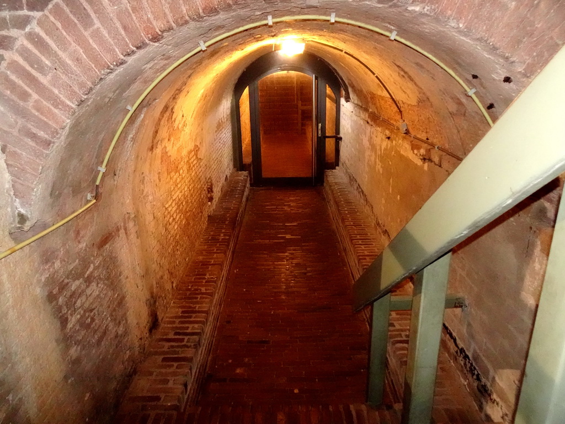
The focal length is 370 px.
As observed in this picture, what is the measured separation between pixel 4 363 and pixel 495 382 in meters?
3.44

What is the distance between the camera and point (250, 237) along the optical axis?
7.55 m

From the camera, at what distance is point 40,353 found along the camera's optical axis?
7.50 ft

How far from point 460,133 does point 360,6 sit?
63.8 inches

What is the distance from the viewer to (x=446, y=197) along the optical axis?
1.42m

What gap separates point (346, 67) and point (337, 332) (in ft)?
15.2

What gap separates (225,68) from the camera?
6.34m

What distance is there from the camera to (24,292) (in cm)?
217

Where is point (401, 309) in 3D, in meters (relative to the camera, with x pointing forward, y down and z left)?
(2.62, 0.69, -0.85)

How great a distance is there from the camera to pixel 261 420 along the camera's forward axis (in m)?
3.04

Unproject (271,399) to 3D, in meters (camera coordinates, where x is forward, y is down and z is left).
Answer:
(3.80, 1.93, 0.12)

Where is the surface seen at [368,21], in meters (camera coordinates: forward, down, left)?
(2.59, -1.33, -0.60)

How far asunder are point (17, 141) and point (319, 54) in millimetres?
7560

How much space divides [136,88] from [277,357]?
328 centimetres

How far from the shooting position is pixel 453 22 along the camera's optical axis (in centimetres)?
196

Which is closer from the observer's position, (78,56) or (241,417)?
(78,56)

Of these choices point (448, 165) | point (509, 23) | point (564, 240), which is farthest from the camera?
point (448, 165)

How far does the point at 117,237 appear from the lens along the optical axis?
3.38 meters

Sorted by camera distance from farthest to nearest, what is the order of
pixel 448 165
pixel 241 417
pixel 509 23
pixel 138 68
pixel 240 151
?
pixel 240 151
pixel 448 165
pixel 241 417
pixel 138 68
pixel 509 23

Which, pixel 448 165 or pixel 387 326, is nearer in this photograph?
pixel 387 326

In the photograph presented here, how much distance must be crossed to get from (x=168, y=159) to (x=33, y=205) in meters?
2.72

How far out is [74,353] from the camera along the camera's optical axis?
8.67 feet

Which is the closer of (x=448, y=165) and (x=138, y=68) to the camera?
(x=138, y=68)
